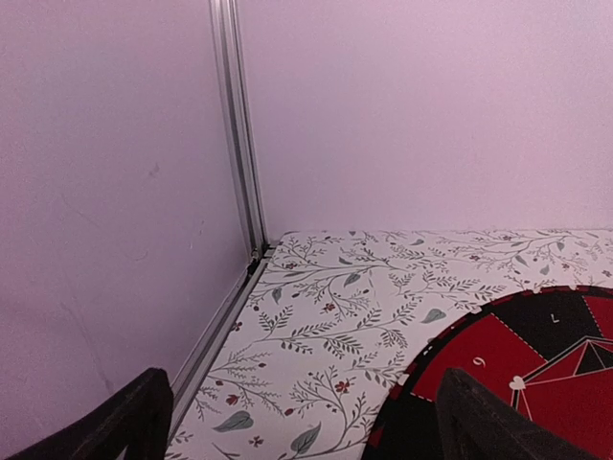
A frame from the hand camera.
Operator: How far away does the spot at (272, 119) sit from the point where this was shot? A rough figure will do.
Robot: Around 0.48 metres.
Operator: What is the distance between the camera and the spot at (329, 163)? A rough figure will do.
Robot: The spot at (329, 163) sits about 0.49 metres away.
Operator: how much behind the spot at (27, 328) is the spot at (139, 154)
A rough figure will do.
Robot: It's 0.12 metres farther away.
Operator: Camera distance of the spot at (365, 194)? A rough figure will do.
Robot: Approximately 0.50 metres.
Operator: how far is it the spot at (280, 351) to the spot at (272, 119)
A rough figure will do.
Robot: Looks like 0.33 metres.
